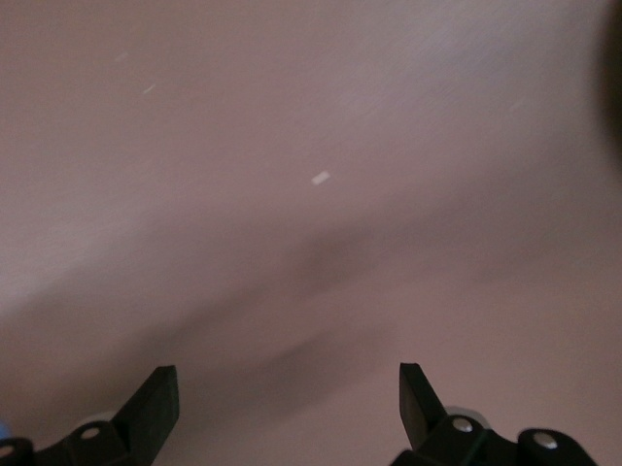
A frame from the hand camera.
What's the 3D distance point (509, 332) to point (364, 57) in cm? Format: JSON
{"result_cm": 19.2}
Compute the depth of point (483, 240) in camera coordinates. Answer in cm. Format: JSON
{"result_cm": 22.9}
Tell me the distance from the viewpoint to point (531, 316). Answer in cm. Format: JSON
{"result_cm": 23.9}
